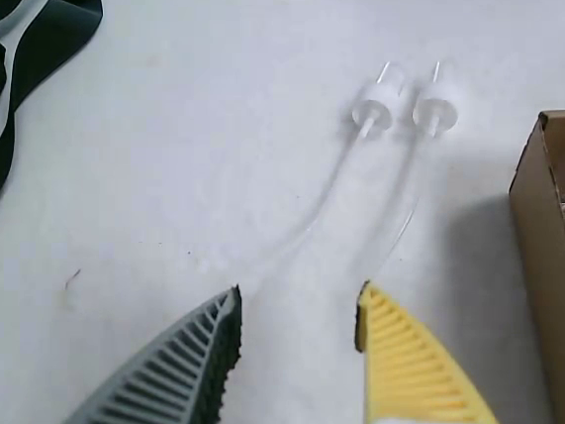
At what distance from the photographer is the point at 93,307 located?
0.737ft

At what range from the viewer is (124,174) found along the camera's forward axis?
10.90 inches

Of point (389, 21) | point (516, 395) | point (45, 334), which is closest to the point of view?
point (516, 395)

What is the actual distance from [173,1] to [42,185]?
0.677 ft

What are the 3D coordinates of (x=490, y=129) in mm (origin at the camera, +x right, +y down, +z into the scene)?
(119, -47, 259)

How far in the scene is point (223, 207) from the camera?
252 millimetres

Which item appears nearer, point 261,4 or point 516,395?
point 516,395

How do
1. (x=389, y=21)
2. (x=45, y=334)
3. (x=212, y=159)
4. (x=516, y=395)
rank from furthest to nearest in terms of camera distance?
(x=389, y=21), (x=212, y=159), (x=45, y=334), (x=516, y=395)

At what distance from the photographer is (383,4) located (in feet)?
1.13

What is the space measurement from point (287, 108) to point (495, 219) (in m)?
0.14

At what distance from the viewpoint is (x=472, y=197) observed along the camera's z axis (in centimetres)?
23.4

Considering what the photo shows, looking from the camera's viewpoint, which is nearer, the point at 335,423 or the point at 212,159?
the point at 335,423

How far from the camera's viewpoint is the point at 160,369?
9.2 cm

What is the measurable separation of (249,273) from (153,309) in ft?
0.17

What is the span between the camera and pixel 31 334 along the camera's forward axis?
0.22 metres

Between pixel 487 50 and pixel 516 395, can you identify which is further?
pixel 487 50

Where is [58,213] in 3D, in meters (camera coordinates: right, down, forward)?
(-0.134, 0.001, 0.265)

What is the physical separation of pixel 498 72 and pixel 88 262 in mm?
270

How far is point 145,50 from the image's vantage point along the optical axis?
1.159 ft

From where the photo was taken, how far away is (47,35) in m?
0.33

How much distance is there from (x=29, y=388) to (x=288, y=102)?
216mm

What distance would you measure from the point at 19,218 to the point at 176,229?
102 millimetres

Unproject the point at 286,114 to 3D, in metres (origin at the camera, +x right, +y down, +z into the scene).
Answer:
(0.003, -0.063, 0.288)
